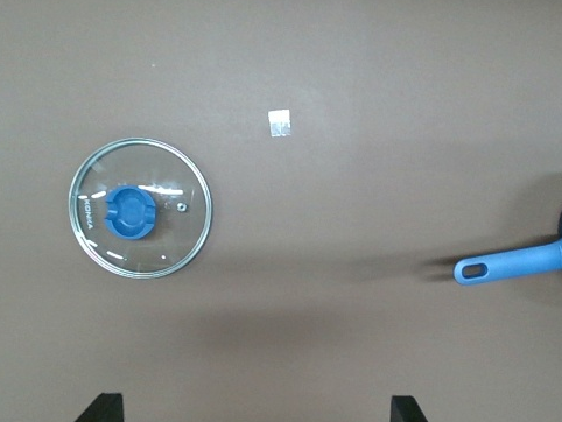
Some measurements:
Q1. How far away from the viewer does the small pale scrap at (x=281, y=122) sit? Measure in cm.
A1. 55.8 centimeters.

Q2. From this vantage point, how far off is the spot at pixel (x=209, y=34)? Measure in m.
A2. 0.548 meters.

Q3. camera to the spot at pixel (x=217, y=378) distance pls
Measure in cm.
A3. 58.2 centimeters.

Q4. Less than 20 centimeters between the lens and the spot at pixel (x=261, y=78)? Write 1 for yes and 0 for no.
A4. 0

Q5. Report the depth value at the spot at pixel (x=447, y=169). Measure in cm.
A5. 56.7 centimeters.

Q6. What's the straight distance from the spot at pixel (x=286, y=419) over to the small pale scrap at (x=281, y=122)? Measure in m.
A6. 0.386 meters.

